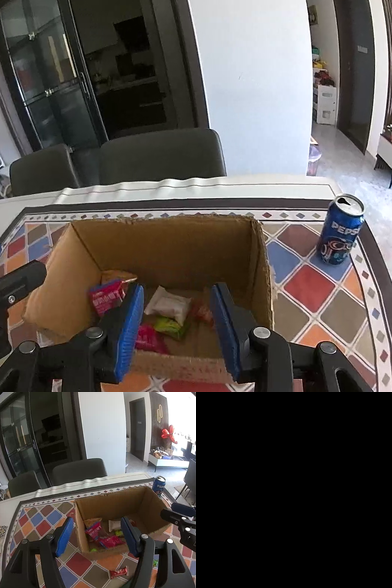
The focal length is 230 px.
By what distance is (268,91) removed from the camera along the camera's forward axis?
1.107m

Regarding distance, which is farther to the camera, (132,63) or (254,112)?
(132,63)

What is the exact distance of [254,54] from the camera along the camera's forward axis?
99.7 centimetres

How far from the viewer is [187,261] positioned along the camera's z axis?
0.281m

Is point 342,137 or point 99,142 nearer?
point 99,142

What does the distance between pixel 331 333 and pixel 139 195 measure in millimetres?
510

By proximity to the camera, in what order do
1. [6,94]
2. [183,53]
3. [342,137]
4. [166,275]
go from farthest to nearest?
[342,137]
[6,94]
[183,53]
[166,275]

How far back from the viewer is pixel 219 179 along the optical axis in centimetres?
58.9

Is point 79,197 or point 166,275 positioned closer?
point 166,275

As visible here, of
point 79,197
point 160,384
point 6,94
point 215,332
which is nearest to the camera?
point 160,384

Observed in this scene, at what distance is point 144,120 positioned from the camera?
3240 millimetres

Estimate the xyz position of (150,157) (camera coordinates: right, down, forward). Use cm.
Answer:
(-12.6, -11.1, 63.3)

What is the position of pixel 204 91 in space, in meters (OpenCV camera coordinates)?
(0.052, -0.562, 1.150)

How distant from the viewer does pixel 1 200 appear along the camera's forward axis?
73.0cm

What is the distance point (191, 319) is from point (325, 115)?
3471 mm

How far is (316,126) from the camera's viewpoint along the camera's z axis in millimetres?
2857

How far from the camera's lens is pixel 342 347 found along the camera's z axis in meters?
0.216

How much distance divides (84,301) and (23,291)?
196 mm

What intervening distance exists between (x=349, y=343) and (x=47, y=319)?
39.0 cm

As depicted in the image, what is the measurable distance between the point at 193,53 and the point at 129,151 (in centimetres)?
74.7

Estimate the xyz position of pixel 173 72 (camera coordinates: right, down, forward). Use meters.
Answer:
(-0.123, -0.783, 1.297)

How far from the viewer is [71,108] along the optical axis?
140.3cm

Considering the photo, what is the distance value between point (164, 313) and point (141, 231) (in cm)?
12.1
